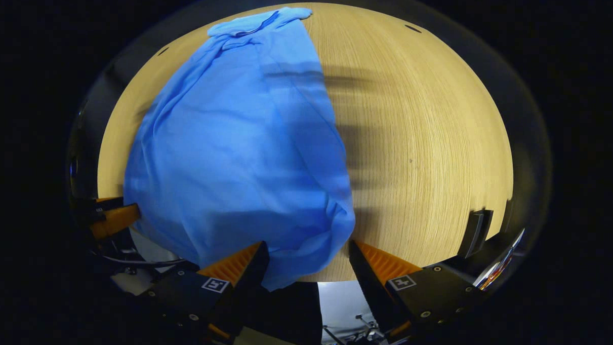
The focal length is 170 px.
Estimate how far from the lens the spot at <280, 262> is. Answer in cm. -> about 12.4cm
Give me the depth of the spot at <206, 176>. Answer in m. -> about 0.134m
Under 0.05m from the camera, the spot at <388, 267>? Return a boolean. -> false
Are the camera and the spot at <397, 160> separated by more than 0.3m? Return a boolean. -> false
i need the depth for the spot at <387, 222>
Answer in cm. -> about 12.8cm
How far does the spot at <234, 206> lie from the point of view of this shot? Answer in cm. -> about 13.2cm
